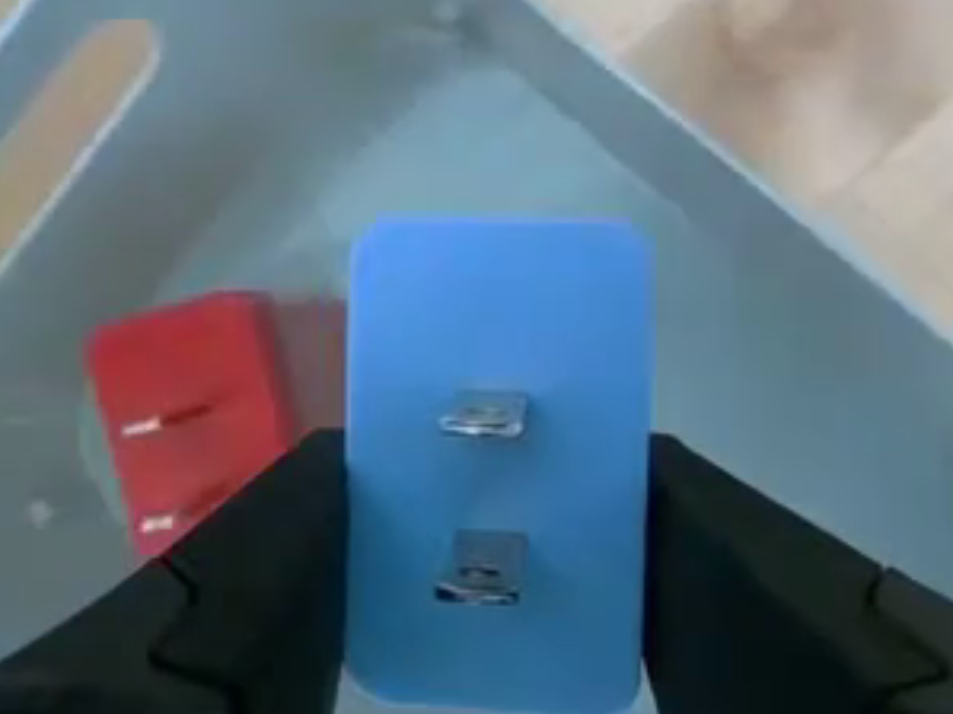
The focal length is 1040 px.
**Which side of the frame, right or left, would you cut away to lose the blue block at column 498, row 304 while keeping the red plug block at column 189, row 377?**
Right

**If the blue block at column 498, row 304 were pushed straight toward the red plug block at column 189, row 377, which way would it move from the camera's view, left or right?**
Left

